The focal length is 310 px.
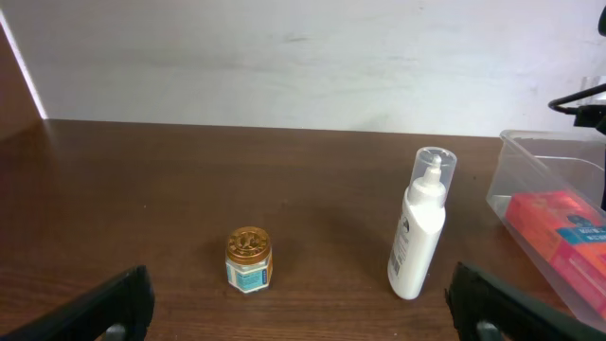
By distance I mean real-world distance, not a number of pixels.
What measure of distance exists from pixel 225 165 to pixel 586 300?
45.8 centimetres

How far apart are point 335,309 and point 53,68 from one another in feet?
2.29

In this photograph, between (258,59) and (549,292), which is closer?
(549,292)

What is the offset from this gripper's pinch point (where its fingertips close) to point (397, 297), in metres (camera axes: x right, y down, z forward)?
(0.088, 0.086, 0.194)

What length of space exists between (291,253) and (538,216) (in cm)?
26.7

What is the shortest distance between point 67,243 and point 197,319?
0.634ft

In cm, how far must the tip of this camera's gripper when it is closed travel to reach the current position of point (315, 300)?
20.8

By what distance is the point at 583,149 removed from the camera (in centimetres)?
38.0

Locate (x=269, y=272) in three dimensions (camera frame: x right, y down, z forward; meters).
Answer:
(-0.033, 0.094, 0.286)

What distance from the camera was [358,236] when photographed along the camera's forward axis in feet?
1.18

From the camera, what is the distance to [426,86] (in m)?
0.59

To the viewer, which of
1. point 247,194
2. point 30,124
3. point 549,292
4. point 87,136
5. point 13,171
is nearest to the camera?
point 549,292

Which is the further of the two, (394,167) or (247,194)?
(394,167)

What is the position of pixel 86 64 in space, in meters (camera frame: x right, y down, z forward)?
(-0.425, -0.208, 0.594)

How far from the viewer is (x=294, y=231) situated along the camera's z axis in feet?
1.20

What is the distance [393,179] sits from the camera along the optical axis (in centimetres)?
47.3

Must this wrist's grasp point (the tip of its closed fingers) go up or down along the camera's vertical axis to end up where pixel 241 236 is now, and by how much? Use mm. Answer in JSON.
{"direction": "down", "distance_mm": 25}

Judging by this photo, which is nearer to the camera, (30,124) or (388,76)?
(388,76)

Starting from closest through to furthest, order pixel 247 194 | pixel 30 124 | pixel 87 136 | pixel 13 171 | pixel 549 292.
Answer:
pixel 549 292
pixel 247 194
pixel 13 171
pixel 87 136
pixel 30 124

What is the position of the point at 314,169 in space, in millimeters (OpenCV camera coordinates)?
(17, -4, 497)

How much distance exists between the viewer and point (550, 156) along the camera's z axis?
0.39 meters

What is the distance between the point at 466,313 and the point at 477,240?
1.047 ft

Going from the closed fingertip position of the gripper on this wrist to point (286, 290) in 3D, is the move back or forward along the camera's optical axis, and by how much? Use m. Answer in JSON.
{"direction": "forward", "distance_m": 0.199}

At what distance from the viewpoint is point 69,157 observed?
1.670ft

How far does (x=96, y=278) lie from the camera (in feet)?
0.99

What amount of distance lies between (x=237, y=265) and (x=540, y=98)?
0.65m

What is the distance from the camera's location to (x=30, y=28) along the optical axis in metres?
0.57
